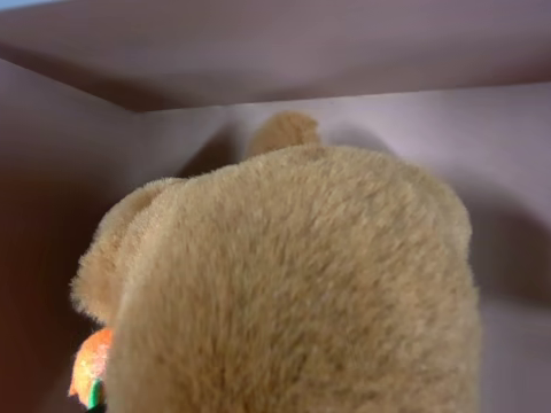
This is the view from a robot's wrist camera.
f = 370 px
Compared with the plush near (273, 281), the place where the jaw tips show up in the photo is lower.
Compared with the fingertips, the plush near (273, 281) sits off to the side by 0.1cm to the right.
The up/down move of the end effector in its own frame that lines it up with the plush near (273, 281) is 3.6cm up.
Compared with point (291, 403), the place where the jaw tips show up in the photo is higher.
